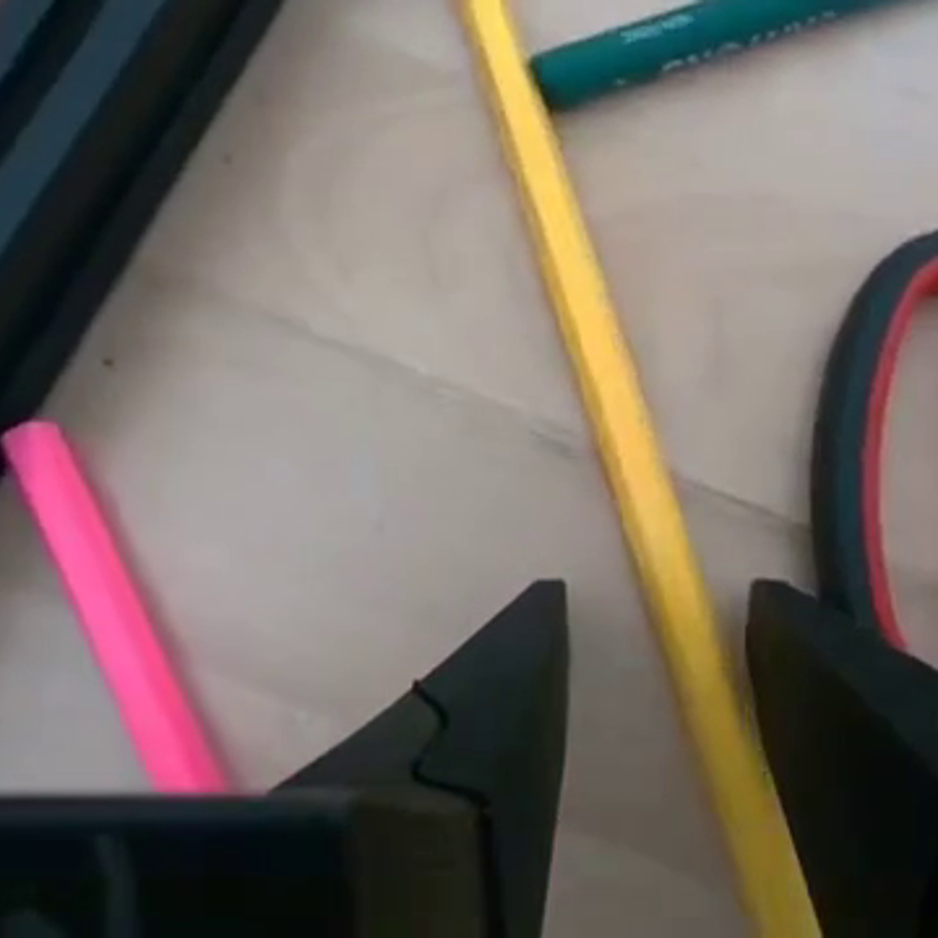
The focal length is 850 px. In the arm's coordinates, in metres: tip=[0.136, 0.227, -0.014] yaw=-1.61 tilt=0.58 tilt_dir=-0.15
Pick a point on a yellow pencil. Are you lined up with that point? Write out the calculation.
Yellow pencil: pixel (605, 415)
Spot straight below the gripper: (663, 623)
Gap right in the picture ≈ -0.008 m
Gap up in the picture ≈ 0.028 m
Picture right, in the arm's axes = (cos(yaw), sin(yaw)) = (cos(-1.61), sin(-1.61)) = (-0.039, -0.999)
Picture up, in the arm's axes = (-sin(yaw), cos(yaw)) = (0.999, -0.039)
Move = gap right × picture right + gap up × picture up = -0.008 × (-0.039, -0.999) + 0.028 × (0.999, -0.039) = (0.028, 0.007) m
Target = tip + move = (0.136, 0.227) + (0.028, 0.007) = (0.164, 0.234) m
Distance to move = √(0.028² + 0.007²) = 0.029 m
Lined up (within 0.02 m)? 0.029 ≥ 0.02, so no
